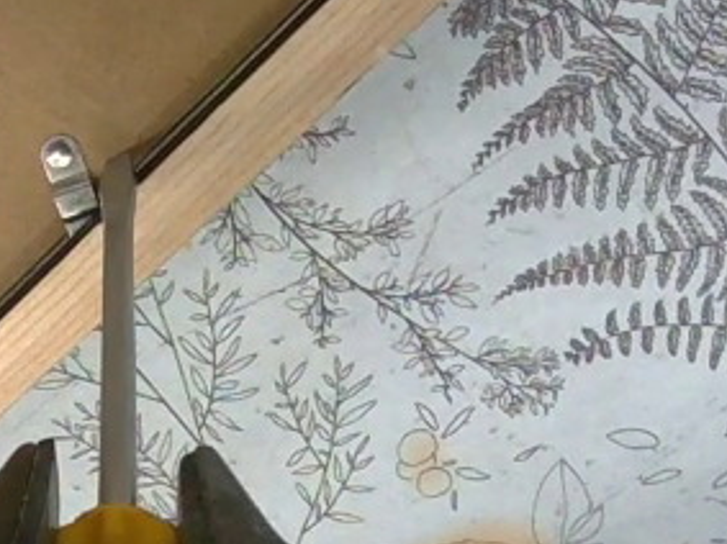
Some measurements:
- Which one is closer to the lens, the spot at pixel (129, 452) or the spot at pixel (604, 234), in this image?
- The spot at pixel (129, 452)
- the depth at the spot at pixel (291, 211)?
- About 9.1 in
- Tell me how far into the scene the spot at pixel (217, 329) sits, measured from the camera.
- About 9.4 in
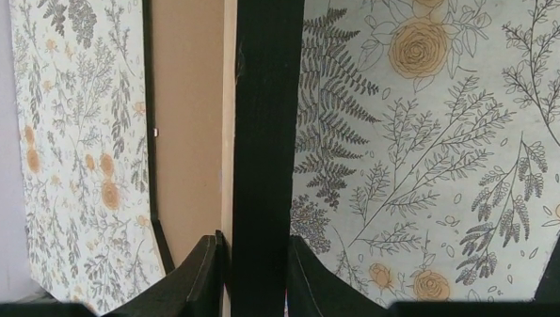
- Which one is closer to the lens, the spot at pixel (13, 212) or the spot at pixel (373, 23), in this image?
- The spot at pixel (373, 23)
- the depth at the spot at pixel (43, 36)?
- About 21.3 in
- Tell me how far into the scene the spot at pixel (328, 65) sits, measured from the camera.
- About 12.7 in
